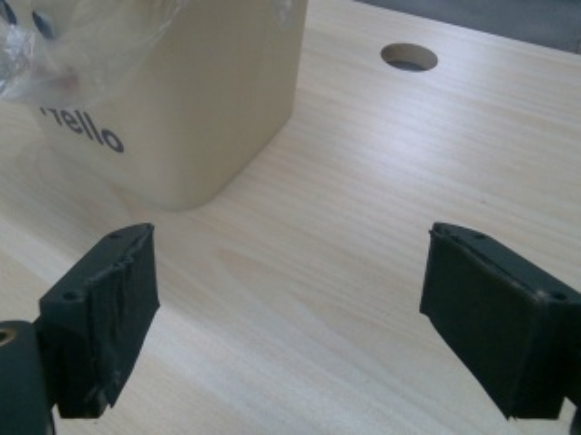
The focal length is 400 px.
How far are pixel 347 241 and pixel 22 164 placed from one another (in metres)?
0.219

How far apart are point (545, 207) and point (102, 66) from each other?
26.0cm

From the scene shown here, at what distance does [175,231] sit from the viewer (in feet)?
0.737

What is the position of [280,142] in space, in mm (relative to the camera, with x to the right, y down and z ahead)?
(-8, -53, 278)

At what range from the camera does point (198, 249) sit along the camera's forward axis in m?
0.218

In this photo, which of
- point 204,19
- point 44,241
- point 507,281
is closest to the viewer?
point 507,281

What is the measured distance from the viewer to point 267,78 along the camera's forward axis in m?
0.231

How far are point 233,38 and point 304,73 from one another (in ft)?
0.537

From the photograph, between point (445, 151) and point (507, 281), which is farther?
point (445, 151)

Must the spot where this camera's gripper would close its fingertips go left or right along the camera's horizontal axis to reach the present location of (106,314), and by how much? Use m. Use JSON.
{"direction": "left", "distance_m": 0.031}

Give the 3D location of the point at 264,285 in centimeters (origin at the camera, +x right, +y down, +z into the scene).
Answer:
(-1.4, 3.6, 20.8)

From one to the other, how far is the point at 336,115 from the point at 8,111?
0.825 ft

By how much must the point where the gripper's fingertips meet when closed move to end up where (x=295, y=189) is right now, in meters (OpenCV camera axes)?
(0.004, -0.024, 0.139)

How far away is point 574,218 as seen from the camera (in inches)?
9.95

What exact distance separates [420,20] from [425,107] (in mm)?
150

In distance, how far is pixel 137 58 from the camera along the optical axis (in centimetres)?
14.7

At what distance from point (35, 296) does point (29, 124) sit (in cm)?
15.0

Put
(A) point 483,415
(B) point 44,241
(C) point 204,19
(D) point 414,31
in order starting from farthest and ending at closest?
(D) point 414,31, (B) point 44,241, (A) point 483,415, (C) point 204,19

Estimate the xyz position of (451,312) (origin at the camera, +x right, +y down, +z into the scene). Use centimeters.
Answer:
(3.5, 2.1, 9.0)

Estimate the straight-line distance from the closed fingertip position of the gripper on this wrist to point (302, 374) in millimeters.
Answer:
95

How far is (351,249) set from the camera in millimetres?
226

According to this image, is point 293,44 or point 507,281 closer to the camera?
point 507,281

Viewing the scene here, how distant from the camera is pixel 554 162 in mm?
284

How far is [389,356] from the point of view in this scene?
0.190 meters

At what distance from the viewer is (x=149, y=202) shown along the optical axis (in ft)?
0.776

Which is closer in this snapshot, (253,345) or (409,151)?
(253,345)

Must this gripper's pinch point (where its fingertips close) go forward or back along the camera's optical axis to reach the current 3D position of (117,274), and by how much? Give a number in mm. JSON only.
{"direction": "back", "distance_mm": 40}
